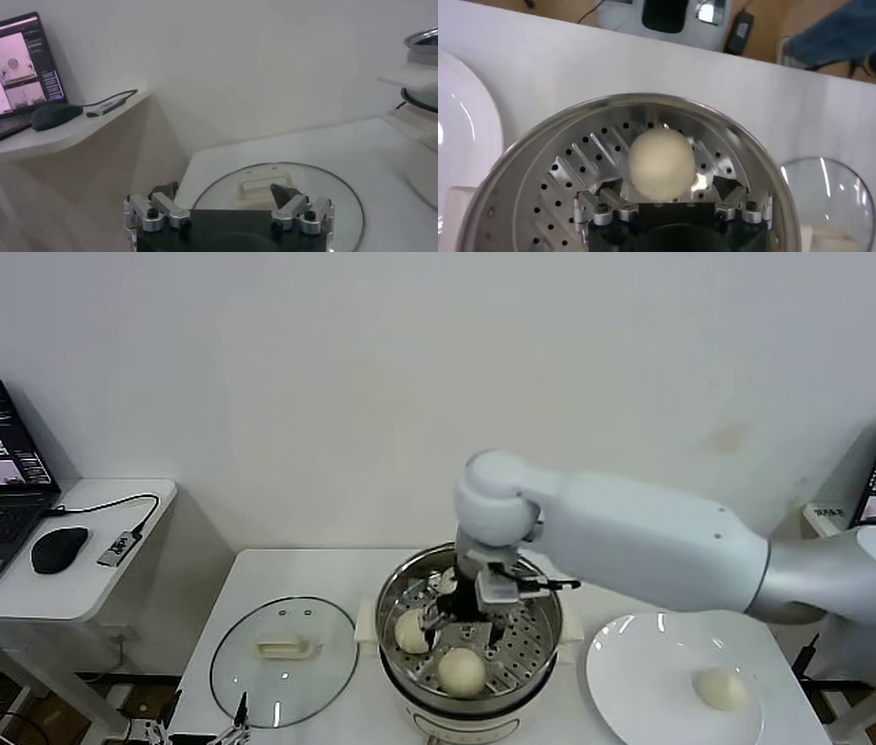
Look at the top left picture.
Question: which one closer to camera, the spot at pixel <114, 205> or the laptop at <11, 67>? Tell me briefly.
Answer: Closer: the laptop at <11, 67>

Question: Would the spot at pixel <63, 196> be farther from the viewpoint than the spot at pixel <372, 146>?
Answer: Yes.

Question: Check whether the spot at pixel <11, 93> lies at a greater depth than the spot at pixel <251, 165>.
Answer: Yes.

